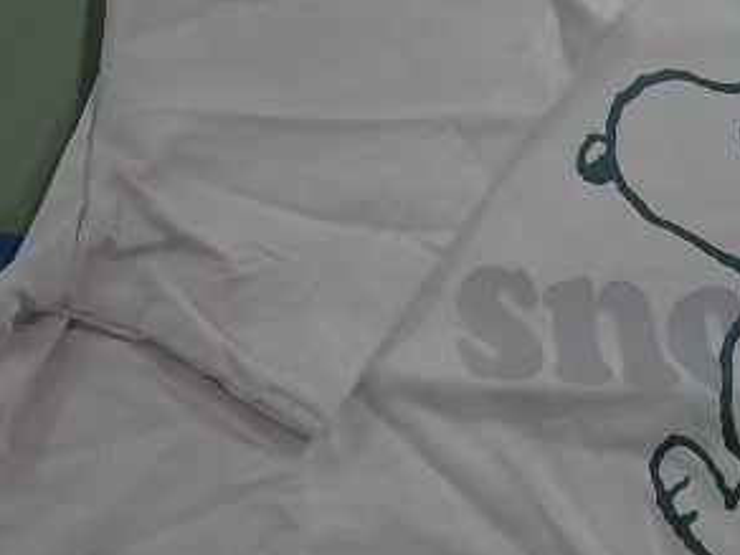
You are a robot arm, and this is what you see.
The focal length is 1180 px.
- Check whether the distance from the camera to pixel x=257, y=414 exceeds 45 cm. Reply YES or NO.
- NO
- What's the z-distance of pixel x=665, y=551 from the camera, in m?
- 0.35 m
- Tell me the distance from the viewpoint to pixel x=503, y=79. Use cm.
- 37 cm
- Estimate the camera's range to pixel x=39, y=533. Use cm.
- 29 cm
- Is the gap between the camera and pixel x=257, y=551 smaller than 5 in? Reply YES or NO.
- NO
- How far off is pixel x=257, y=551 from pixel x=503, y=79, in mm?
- 160 mm
